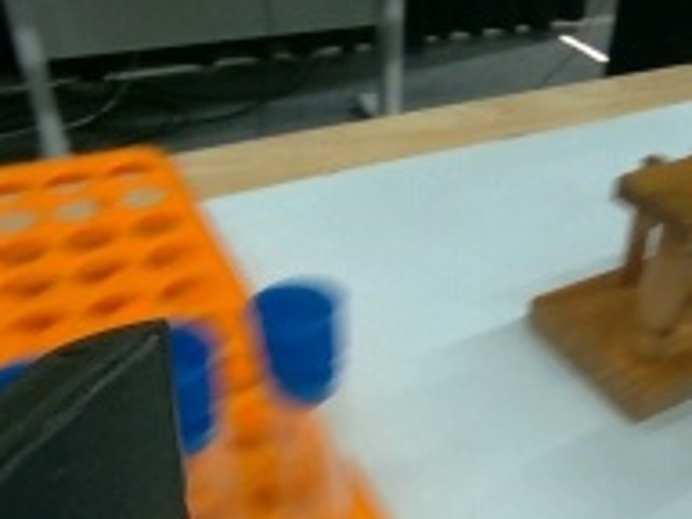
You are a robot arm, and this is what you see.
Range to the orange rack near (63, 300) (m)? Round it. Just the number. 0.26
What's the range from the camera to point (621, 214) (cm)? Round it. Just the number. 40
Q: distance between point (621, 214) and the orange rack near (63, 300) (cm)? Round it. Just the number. 27
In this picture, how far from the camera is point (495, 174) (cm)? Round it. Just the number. 44
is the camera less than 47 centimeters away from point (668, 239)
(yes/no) yes
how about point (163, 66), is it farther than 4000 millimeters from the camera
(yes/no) no
